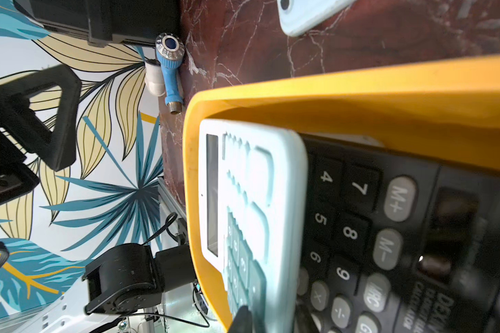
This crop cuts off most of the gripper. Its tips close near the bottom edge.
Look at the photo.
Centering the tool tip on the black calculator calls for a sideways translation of 6.5 cm right.
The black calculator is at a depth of 8.3 cm.
